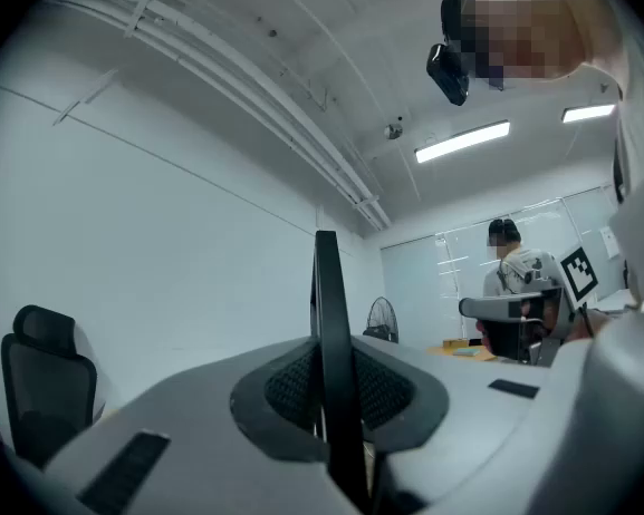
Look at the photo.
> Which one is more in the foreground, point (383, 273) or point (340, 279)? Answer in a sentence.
That's point (340, 279).
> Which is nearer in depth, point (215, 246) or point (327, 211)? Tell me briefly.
Point (215, 246), by the look of it.
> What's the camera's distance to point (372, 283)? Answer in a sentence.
Its depth is about 2.73 m.
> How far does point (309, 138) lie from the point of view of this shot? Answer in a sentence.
The camera is 1.28 m from point (309, 138).
